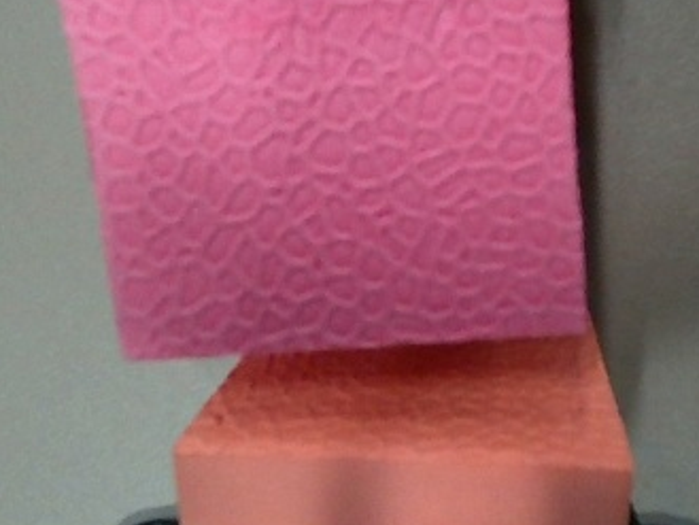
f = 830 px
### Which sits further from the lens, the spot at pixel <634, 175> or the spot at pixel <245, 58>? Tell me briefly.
the spot at pixel <634, 175>

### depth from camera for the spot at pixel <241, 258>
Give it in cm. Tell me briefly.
Its depth is about 10.2 cm.

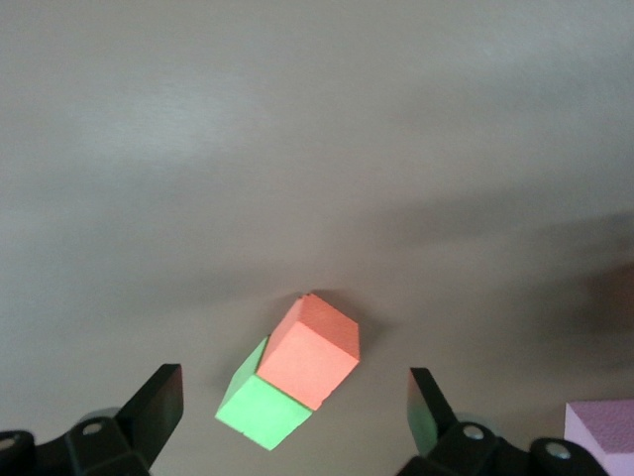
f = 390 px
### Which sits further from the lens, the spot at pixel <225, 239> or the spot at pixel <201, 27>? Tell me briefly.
the spot at pixel <225, 239>

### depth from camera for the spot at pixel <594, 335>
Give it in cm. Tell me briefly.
Its depth is about 33.8 cm.

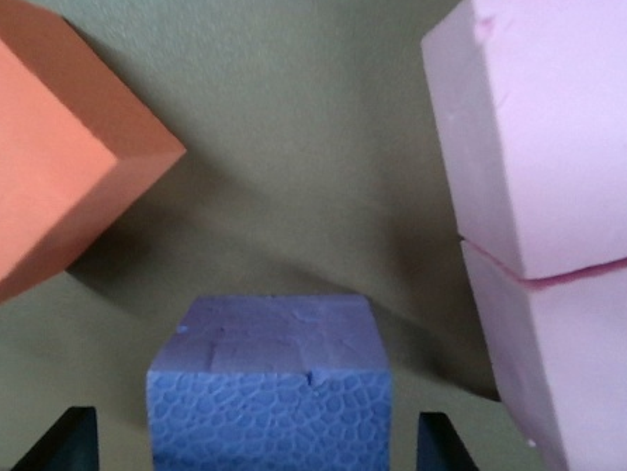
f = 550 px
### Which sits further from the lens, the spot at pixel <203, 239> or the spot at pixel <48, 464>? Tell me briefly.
the spot at pixel <203, 239>

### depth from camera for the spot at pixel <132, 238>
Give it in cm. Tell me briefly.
Its depth is about 18.4 cm.

